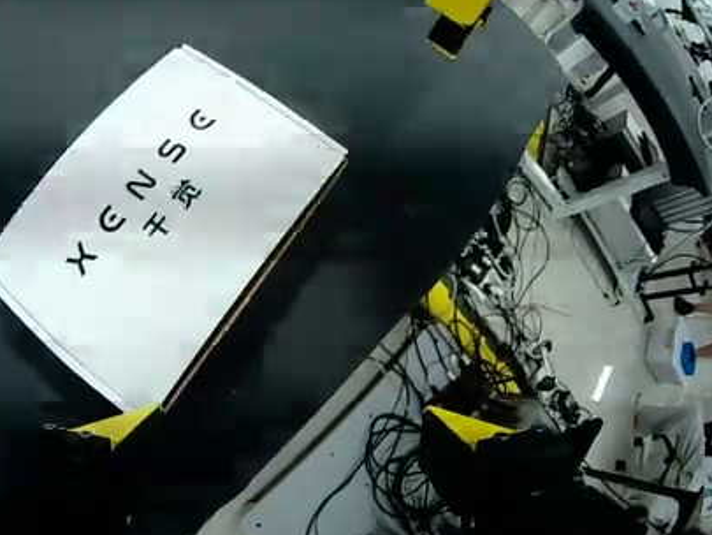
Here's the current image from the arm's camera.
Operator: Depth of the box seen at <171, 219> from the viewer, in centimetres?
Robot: 17.9 centimetres.
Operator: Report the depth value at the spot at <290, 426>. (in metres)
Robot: 0.225 metres.
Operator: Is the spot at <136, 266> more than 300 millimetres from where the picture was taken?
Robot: No.
